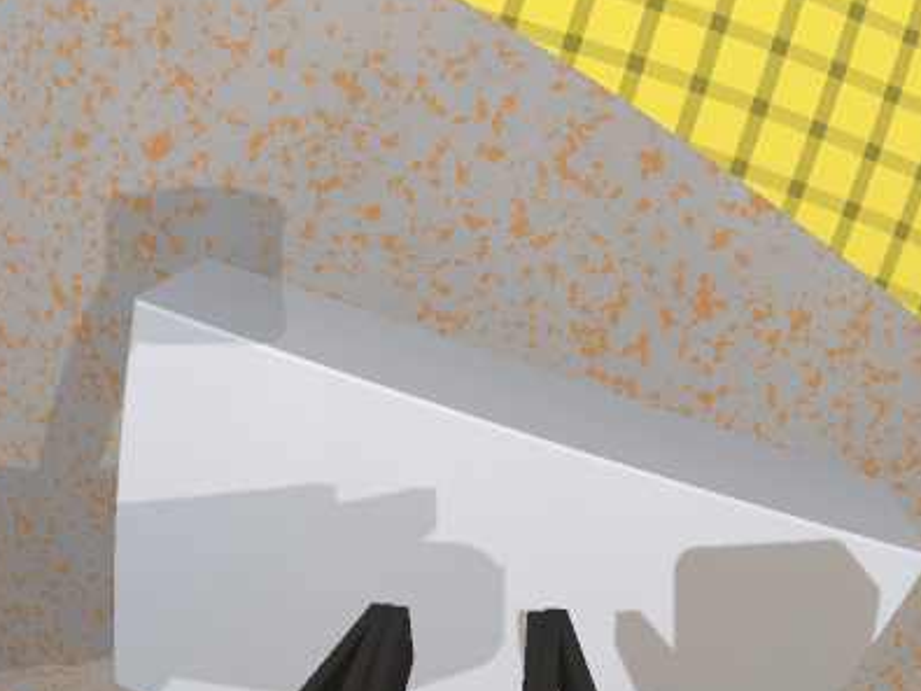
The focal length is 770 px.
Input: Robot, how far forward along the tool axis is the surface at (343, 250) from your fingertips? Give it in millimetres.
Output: Approx. 81 millimetres.
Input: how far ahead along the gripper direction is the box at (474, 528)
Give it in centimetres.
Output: Approx. 5.2 centimetres.
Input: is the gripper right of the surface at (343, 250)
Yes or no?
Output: Yes.
